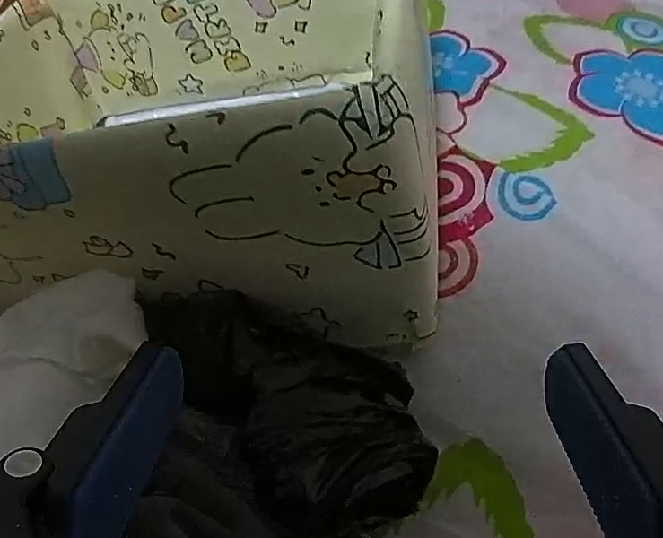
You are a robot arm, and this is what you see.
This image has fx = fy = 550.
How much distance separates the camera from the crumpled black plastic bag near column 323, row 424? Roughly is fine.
Somewhere near 13 centimeters.

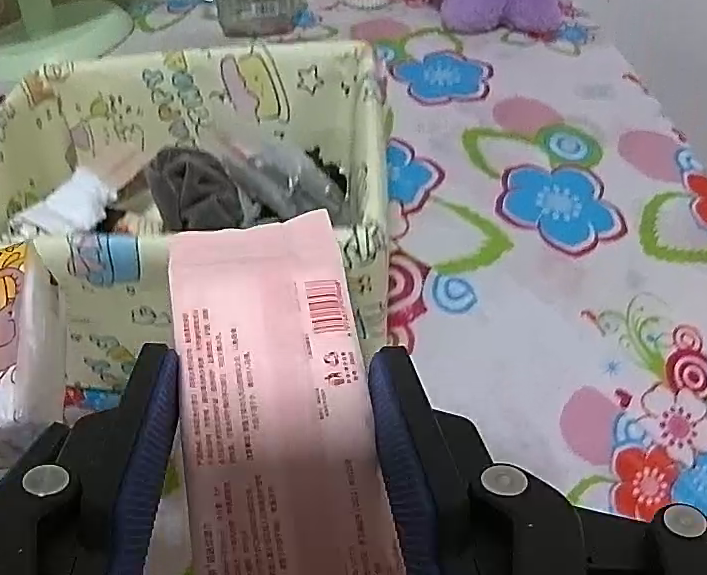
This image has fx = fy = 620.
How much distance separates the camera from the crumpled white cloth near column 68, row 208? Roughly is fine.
Somewhere near 27 centimeters.

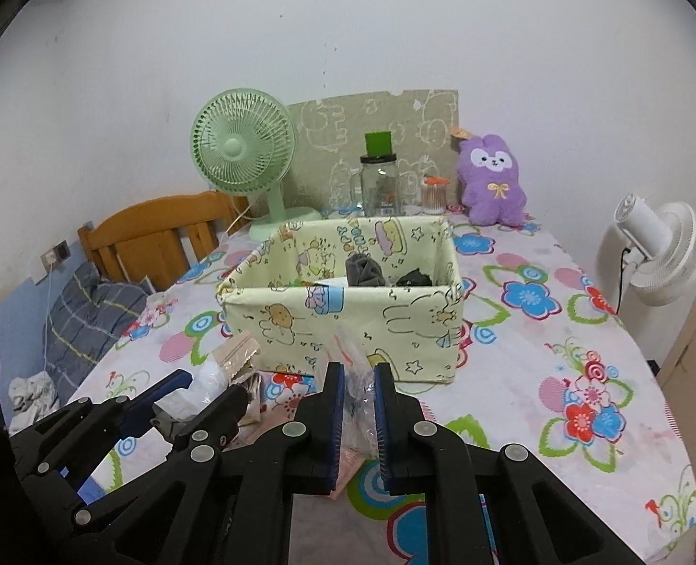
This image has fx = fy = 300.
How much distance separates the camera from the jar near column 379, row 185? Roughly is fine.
Somewhere near 55 centimeters.

